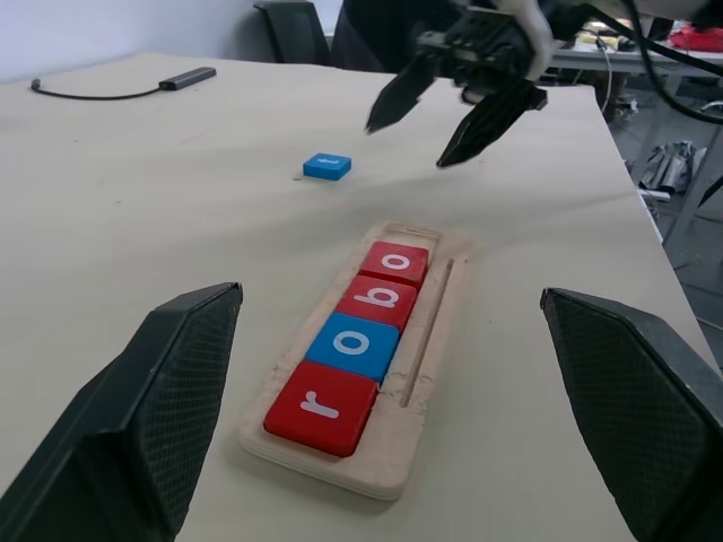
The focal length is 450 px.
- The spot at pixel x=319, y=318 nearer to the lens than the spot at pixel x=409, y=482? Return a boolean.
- false
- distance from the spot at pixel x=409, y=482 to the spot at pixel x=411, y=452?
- 0.4 inches
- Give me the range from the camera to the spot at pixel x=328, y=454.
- 5.4 inches
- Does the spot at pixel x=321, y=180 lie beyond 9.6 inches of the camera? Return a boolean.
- true
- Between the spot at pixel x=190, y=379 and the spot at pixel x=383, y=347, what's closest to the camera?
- the spot at pixel x=190, y=379
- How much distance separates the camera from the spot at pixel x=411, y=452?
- 5.5 inches
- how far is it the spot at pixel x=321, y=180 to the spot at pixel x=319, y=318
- 7.0 inches
